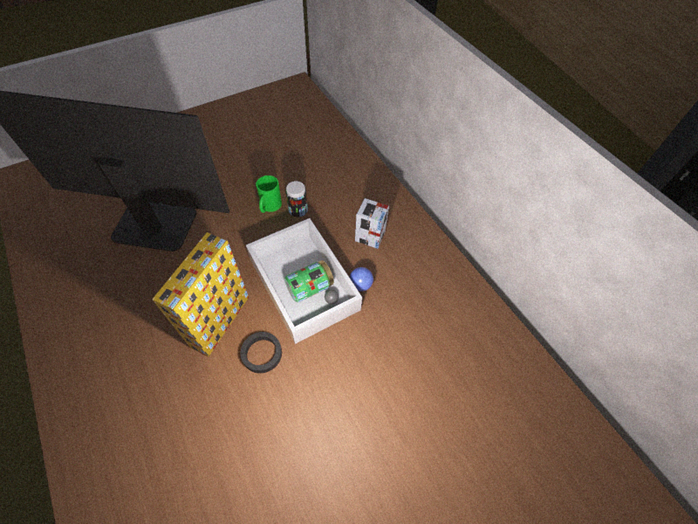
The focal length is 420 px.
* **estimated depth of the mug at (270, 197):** 1289 mm
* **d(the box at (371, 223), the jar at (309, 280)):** 241 mm
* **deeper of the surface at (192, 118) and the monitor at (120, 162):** The monitor at (120, 162)
